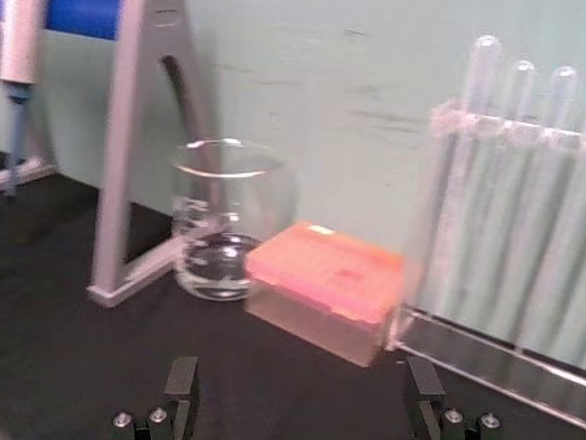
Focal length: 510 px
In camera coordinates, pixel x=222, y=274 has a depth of 422mm.
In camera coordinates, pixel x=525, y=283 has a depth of 391mm.
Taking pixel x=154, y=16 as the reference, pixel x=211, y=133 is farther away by 109mm.
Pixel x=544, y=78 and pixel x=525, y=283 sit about 151mm from each other.
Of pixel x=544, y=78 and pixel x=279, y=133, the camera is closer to pixel x=544, y=78.
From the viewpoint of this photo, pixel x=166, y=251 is 476mm away.
